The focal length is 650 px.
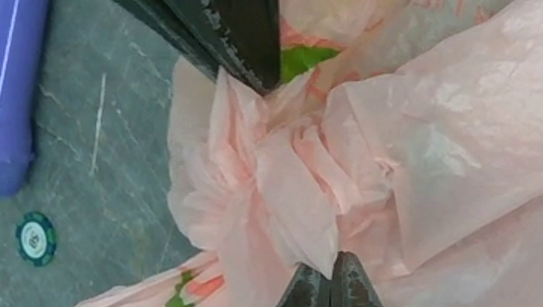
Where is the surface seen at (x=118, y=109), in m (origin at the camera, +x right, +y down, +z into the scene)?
(-0.099, -0.029, 0.443)

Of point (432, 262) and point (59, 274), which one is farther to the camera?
point (59, 274)

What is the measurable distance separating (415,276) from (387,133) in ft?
0.120

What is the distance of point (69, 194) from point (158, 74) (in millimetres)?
115

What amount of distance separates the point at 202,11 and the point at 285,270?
6.6 centimetres

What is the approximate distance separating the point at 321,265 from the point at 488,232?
45 mm

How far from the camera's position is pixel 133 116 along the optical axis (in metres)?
0.435

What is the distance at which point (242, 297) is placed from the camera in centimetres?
17.4

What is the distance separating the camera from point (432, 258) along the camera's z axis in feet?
0.498

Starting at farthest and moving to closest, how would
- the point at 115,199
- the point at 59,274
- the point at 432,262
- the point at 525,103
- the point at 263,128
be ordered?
1. the point at 59,274
2. the point at 115,199
3. the point at 263,128
4. the point at 432,262
5. the point at 525,103

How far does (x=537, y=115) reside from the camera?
0.427 feet

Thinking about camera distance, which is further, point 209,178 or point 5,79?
point 5,79

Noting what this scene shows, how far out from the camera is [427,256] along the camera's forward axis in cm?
14.3

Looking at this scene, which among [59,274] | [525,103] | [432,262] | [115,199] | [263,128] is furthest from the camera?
[59,274]

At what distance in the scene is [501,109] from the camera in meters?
0.132

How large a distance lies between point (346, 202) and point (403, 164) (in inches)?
0.59

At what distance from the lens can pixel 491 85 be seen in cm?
13.4

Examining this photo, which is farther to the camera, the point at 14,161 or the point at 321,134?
the point at 14,161

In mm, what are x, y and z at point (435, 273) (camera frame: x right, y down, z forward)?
(40, 29, 154)

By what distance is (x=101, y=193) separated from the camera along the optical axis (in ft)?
1.490

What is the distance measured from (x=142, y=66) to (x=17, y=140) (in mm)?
106

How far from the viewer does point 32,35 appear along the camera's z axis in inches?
17.95

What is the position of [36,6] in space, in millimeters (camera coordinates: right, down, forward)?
(-153, -96, 453)
